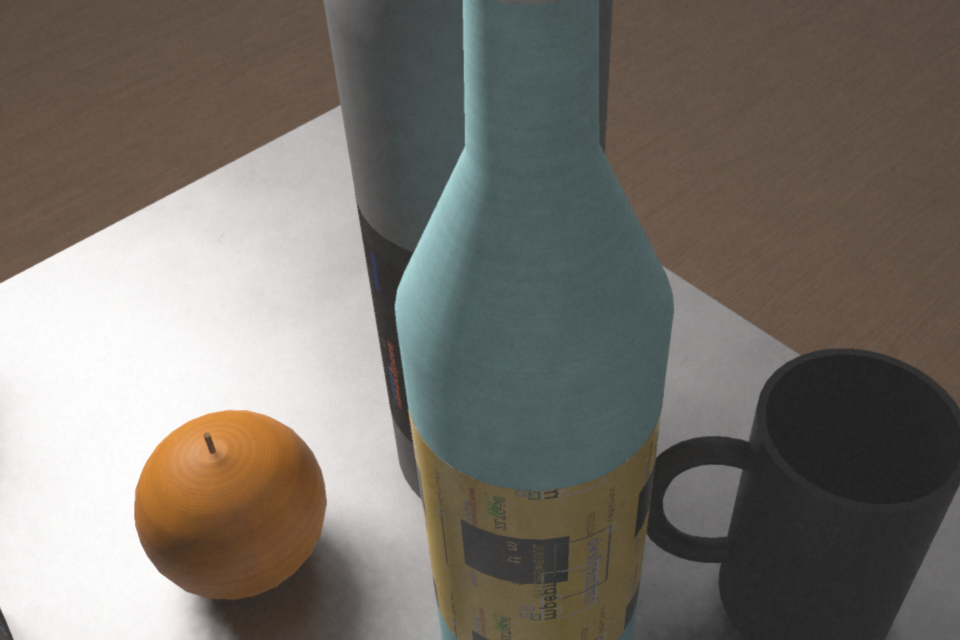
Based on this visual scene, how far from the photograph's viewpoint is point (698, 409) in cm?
50.1

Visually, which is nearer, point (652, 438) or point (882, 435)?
point (652, 438)

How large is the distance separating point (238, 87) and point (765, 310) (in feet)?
3.360

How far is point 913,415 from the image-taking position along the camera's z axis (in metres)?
0.381

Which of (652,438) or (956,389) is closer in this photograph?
(652,438)

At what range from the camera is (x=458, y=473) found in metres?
0.301

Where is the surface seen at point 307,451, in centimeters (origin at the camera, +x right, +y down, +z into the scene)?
(-6.9, 5.3, 43.2)

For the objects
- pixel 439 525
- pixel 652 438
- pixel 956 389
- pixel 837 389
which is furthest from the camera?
pixel 956 389

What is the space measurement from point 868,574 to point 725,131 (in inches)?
59.46

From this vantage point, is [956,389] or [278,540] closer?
[278,540]

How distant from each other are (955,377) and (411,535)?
3.769 ft

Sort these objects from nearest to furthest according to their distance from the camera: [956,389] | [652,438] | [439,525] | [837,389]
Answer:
[652,438] → [439,525] → [837,389] → [956,389]

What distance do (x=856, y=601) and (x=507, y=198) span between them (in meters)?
0.216

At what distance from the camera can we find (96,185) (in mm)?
1762

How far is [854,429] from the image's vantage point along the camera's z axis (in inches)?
15.95

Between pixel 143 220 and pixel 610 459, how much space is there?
0.403m

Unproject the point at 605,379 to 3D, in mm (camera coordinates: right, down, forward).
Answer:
(31, 15, 269)

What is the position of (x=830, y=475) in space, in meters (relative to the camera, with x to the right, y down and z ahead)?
(0.139, 0.062, 0.428)

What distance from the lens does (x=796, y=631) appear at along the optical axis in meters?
0.395

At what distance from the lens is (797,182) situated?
1692 millimetres

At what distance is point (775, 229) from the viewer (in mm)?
1619

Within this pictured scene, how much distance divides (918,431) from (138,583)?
314 mm

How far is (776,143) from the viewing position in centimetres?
176.2
